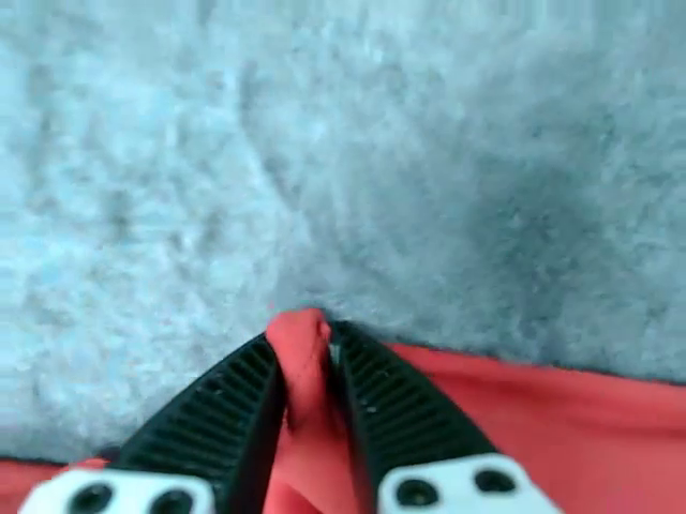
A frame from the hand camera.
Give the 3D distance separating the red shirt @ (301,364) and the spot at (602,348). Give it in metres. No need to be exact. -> 0.08 metres
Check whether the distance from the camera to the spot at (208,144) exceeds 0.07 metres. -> Yes
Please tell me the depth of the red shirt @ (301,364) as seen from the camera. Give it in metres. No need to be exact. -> 0.12 metres
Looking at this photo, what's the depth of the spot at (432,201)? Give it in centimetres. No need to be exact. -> 12 centimetres
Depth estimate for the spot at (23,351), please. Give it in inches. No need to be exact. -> 6 inches
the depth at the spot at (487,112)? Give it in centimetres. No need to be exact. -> 11 centimetres
